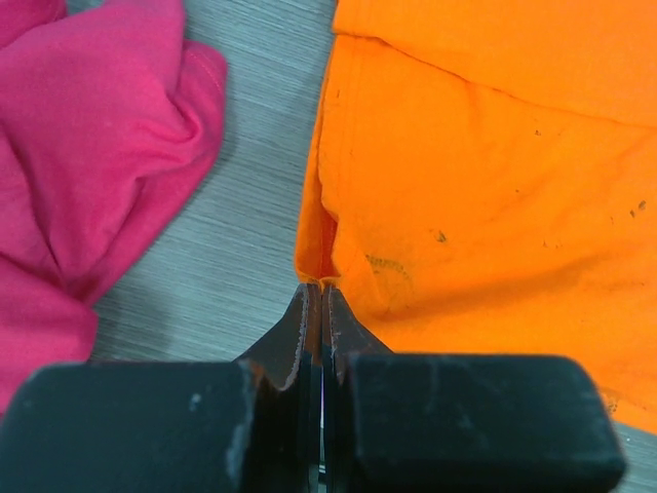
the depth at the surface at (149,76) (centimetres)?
20.3 centimeters
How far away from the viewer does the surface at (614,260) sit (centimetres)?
27.3 centimeters
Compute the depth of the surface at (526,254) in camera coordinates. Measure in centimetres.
26.7 centimeters
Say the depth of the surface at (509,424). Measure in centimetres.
3.1 centimeters
